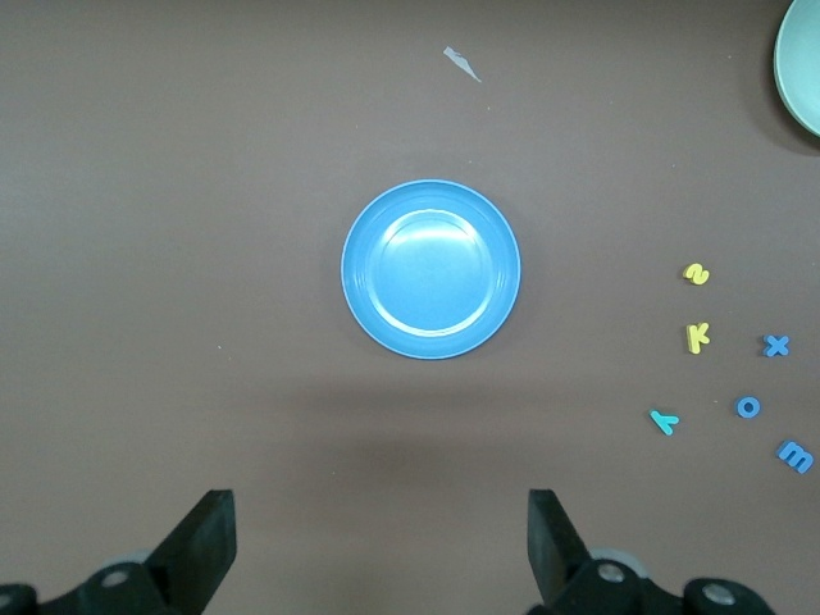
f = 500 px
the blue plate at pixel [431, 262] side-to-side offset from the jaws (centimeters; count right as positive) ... 2.9
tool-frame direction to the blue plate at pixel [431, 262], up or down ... up
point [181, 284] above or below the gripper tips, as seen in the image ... above
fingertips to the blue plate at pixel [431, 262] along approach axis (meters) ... 0.406
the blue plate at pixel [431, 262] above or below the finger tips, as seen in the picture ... above
